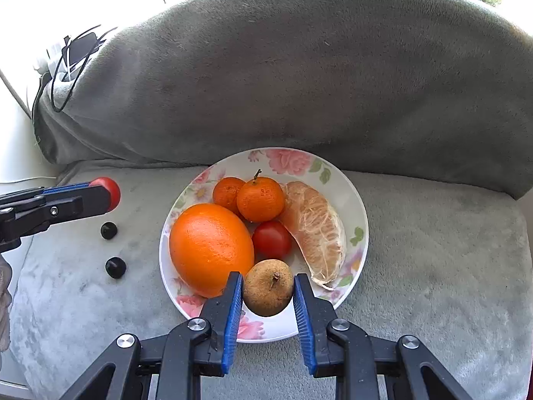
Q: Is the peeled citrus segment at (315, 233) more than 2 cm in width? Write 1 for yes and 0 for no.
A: 1
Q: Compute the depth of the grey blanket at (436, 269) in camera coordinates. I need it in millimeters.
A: Somewhere near 162 mm.
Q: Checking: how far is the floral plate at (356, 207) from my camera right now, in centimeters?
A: About 17.9 cm from the camera.
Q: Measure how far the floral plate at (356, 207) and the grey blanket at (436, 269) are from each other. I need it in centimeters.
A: 9.3 cm or so.
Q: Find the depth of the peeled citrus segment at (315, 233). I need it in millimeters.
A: Roughly 167 mm.
